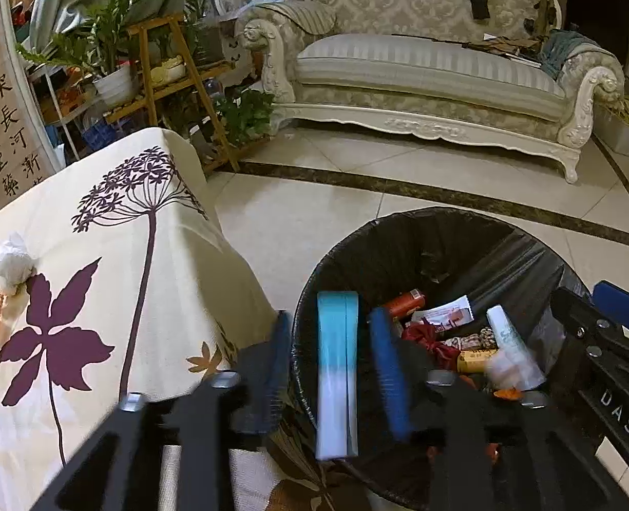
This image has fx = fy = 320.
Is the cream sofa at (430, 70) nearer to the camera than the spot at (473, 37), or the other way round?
cream sofa at (430, 70)
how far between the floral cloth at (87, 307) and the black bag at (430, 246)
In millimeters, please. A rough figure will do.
311
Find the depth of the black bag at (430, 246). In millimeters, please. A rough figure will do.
314
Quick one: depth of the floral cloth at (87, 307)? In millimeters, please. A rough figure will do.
160
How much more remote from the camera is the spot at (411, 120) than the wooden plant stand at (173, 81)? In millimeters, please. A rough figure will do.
327
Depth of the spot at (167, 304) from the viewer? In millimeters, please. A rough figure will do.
158
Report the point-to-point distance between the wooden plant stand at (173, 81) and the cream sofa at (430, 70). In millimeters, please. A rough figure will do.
1021
